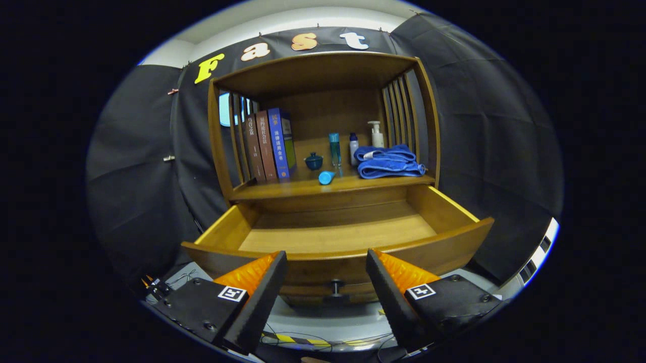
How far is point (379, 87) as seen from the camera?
533mm

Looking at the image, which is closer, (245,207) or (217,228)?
(217,228)

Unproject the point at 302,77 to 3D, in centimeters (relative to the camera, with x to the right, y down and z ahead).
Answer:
(-7.9, -41.0, 41.7)

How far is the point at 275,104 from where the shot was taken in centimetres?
59.5

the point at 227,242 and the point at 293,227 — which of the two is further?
the point at 293,227

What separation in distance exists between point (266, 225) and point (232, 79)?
19.77 inches

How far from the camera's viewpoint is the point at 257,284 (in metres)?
0.09

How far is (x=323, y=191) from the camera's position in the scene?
376 millimetres

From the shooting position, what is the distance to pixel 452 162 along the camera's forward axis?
71.4 centimetres

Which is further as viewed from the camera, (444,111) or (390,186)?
(444,111)

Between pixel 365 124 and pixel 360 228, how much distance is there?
480 millimetres

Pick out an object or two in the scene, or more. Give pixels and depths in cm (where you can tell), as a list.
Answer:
- pump bottle [377, 134]: 55.2 cm
- small white bottle [354, 148]
- tall teal bottle [334, 148]: 58.1 cm
- small light-blue tube [327, 177]: 42.7 cm
- folded blue towel [388, 162]: 39.5 cm
- wooden drawer [456, 241]

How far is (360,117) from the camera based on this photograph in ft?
2.00

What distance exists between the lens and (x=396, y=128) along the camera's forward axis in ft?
1.74

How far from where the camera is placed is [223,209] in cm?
107.6

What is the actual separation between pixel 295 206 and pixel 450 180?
2.782ft

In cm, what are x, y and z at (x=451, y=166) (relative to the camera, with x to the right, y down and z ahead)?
(70.0, -13.8, 72.7)

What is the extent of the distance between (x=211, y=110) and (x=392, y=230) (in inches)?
22.55
